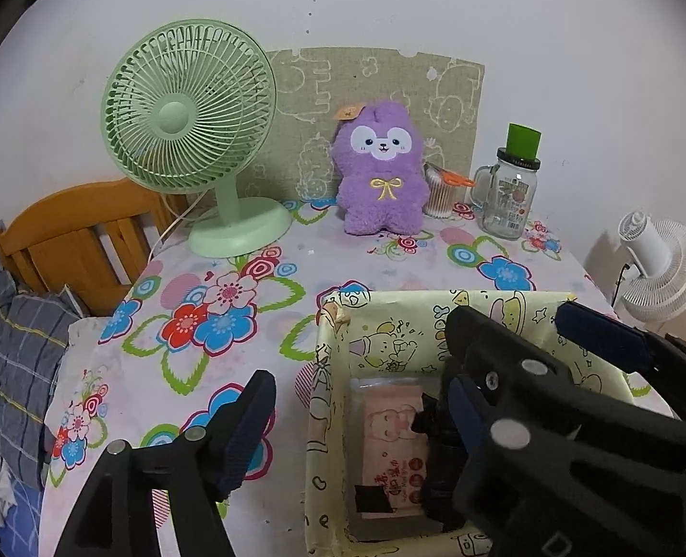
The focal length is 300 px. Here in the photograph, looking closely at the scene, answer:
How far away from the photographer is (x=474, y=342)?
82mm

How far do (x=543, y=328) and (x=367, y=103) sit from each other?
1.394 ft

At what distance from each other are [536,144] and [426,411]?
1.342 feet

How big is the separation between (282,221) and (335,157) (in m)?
0.129

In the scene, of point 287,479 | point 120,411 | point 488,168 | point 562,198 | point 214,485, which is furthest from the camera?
point 562,198

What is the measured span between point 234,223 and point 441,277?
30.8 centimetres

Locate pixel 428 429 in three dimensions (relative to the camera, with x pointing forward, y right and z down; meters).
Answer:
(0.146, 0.048, 0.085)

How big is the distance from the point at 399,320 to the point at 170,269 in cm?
34.8

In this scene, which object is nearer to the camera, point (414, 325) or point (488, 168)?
point (414, 325)

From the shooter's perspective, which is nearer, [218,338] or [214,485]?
[214,485]

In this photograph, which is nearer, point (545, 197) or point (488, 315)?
point (488, 315)

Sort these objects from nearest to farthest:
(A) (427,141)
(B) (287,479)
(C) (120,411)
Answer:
(B) (287,479)
(C) (120,411)
(A) (427,141)

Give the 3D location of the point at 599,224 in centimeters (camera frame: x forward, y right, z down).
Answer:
(54.8, 66.5, -15.8)

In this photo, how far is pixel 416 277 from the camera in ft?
1.158

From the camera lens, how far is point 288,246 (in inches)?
16.15

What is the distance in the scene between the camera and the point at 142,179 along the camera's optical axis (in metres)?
0.287

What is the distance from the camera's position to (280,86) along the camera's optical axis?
412 mm

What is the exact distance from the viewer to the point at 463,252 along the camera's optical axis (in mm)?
397

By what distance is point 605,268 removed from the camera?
2.078 feet

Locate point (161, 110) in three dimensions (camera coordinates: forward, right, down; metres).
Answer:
(0.223, -0.187, -0.174)

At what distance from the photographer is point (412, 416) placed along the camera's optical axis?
16.9 cm

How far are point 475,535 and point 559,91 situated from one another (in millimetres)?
673

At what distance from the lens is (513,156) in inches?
14.04
